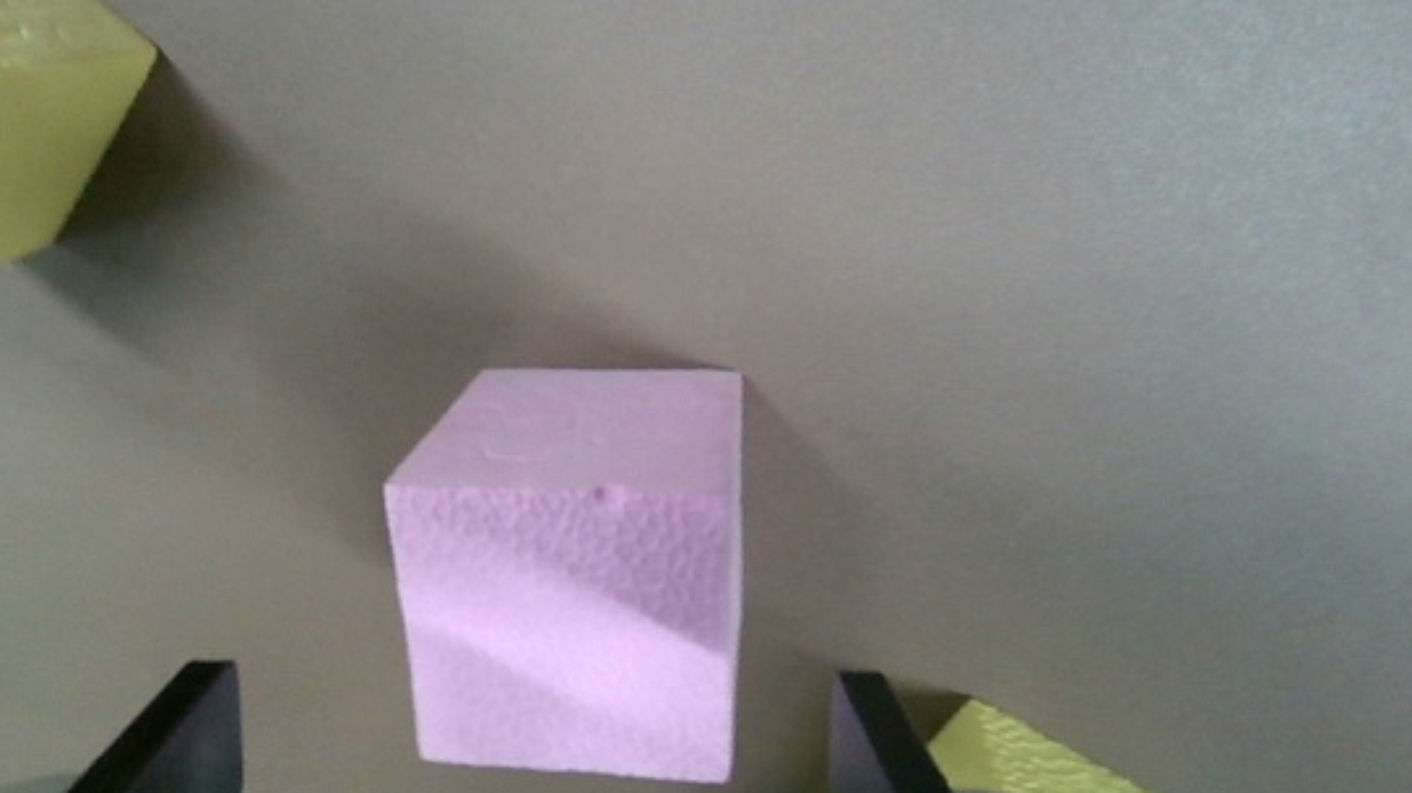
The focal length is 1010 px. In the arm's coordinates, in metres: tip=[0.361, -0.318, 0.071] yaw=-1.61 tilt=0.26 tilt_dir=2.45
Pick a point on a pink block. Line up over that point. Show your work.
Pink block: at (573, 570)
Going straight down, the gripper lands at: (557, 664)
Offset right in the image: about 0.003 m
Offset up in the image: about 0.019 m
Image right, in the arm's axes = (cos(yaw), sin(yaw)) = (cos(-1.61), sin(-1.61)) = (-0.039, -0.999)
Image up, in the arm's axes = (-sin(yaw), cos(yaw)) = (0.999, -0.039)
Move = offset right * image right + offset up * image up = 0.003 * (-0.039, -0.999) + 0.019 * (0.999, -0.039) = (0.019, -0.004) m
Goal = tip + move = (0.361, -0.318) + (0.019, -0.004) = (0.380, -0.322) m
Distance to move = sqrt(0.019^2 + (-0.004)^2) = 0.019 m
Lined up before moving (within 0.02 m)? 0.019 < 0.02, so yes
